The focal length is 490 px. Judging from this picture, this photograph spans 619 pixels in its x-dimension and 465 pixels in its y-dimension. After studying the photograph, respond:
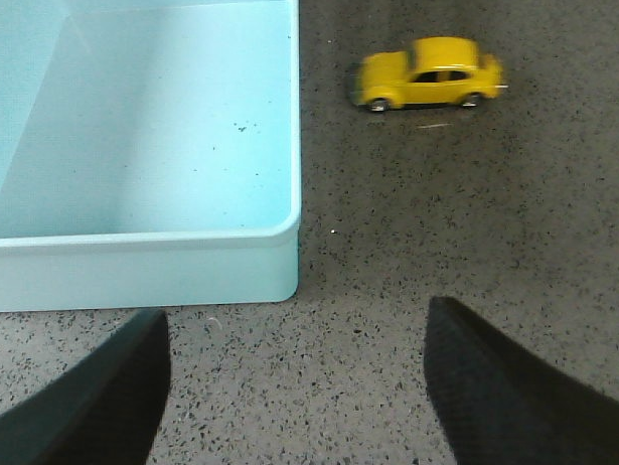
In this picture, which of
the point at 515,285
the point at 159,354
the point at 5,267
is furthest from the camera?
the point at 515,285

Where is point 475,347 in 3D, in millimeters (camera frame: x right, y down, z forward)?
(30, 21, 90)

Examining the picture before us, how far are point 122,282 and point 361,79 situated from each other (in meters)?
0.230

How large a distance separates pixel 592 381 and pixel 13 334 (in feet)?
1.116

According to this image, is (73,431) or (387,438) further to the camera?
(387,438)

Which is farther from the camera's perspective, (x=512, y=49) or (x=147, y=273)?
(x=512, y=49)

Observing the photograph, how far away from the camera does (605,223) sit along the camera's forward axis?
12.62 inches

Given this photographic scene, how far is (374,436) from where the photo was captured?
0.884 ft

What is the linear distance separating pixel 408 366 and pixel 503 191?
14.0 cm

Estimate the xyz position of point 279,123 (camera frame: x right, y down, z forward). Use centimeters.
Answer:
(-2.3, -8.5, 38.0)

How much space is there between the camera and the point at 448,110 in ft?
1.240

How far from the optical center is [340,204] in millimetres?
342

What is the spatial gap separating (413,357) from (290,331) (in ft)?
0.240

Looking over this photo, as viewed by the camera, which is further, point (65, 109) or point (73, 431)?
point (65, 109)

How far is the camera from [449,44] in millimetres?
351

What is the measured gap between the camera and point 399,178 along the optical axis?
35.0 centimetres

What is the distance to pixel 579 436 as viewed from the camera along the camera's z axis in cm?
6.6

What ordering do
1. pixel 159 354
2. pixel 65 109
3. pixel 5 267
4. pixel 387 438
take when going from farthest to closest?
pixel 65 109, pixel 387 438, pixel 5 267, pixel 159 354

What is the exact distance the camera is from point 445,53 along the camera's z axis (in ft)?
1.136

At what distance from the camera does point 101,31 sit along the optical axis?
17.65 inches

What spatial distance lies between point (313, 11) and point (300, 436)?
1.173 ft

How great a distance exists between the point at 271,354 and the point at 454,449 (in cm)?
20.2

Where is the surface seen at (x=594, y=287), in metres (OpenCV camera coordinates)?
(0.171, 0.033, 0.301)
